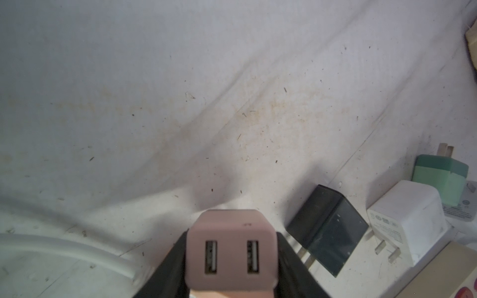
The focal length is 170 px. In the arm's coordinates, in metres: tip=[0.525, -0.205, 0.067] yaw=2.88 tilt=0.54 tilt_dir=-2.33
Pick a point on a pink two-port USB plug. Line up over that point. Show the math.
Pink two-port USB plug: pixel (232, 257)
Spot straight below the gripper: (234, 242)
Gap right in the picture ≈ -0.008 m
Gap up in the picture ≈ 0.008 m, ignoring height (the point only appears below the landing spot because of the viewpoint)
Picture right, in the arm's axes = (cos(yaw), sin(yaw)) = (cos(2.88), sin(2.88)) = (-0.966, 0.259)
Picture up, in the arm's axes = (-sin(yaw), cos(yaw)) = (-0.259, -0.966)
Move = gap right · picture right + gap up · picture up = -0.008 · (-0.966, 0.259) + 0.008 · (-0.259, -0.966) = (0.006, -0.010) m
Goal = tip + move = (0.525, -0.205) + (0.006, -0.010) = (0.531, -0.215) m
Length of the move = √(0.006² + (-0.010)²) = 0.012 m
Already lined up (within 0.02 m)? 0.012 < 0.02, so yes
